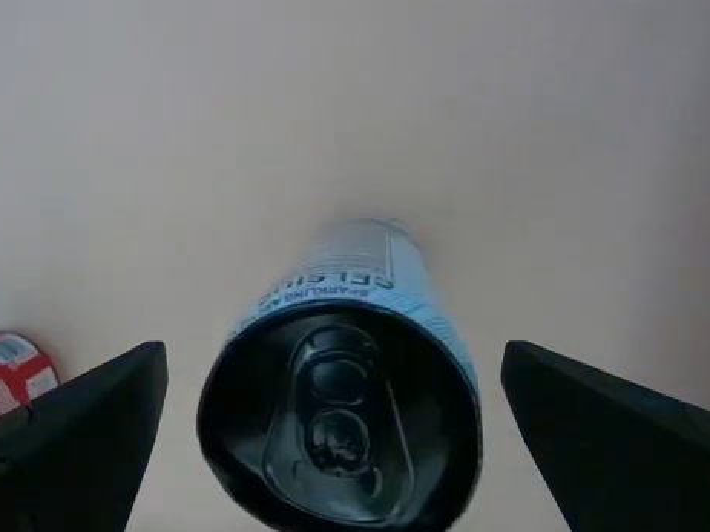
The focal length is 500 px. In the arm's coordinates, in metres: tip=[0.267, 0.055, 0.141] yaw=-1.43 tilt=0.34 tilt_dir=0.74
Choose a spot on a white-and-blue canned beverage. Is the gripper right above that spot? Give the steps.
White-and-blue canned beverage: pixel (341, 419)
Where the gripper would land: (335, 364)
Error right in the image ≈ 0.003 m
Error up in the image ≈ -0.007 m
Image right, in the arm's axes = (cos(yaw), sin(yaw)) = (cos(-1.43), sin(-1.43)) = (0.140, -0.990)
Image up, in the arm's axes = (-sin(yaw), cos(yaw)) = (0.990, 0.140)
Move = error right · image right + error up · image up = 0.003 · (0.140, -0.990) + (-0.007) · (0.990, 0.140) = (-0.007, -0.004) m
Goal = tip + move = (0.267, 0.055) + (-0.007, -0.004) = (0.260, 0.051) m
Distance to move = √((-0.007)² + (-0.004)²) = 0.008 m
Lined up (within 0.02 m)? 0.008 < 0.02, so yes
